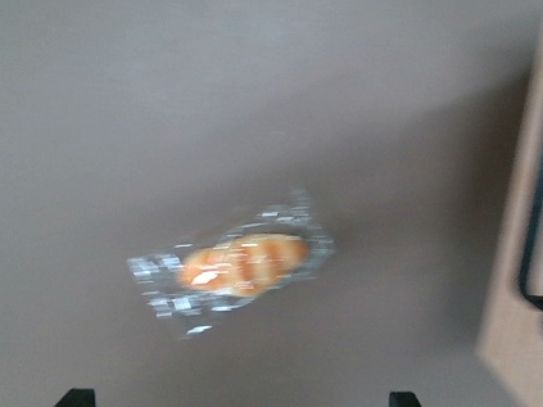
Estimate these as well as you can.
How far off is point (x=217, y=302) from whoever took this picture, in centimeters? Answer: 53.8 centimeters
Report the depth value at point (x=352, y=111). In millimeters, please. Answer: 513 millimeters
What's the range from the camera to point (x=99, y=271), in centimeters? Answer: 53.0 centimeters
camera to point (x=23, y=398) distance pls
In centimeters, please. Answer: 55.3 centimeters
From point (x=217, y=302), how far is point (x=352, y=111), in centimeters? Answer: 24.8 centimeters
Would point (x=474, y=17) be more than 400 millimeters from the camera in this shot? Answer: yes
